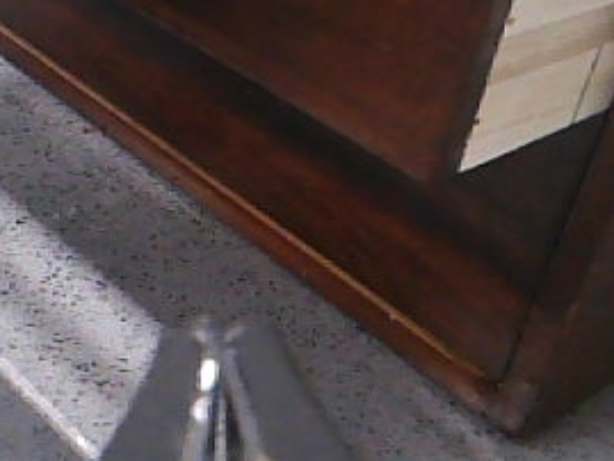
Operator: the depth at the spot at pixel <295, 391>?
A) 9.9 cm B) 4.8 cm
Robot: A) 9.9 cm
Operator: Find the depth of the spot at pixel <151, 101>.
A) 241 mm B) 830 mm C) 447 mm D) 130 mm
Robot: C) 447 mm
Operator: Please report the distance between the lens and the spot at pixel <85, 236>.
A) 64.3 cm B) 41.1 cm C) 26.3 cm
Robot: B) 41.1 cm
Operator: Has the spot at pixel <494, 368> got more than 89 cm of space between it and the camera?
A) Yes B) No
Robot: B) No
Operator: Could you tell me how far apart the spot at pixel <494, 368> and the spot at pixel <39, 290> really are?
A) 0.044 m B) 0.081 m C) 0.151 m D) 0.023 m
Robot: C) 0.151 m
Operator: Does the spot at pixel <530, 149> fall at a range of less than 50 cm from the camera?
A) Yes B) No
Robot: A) Yes
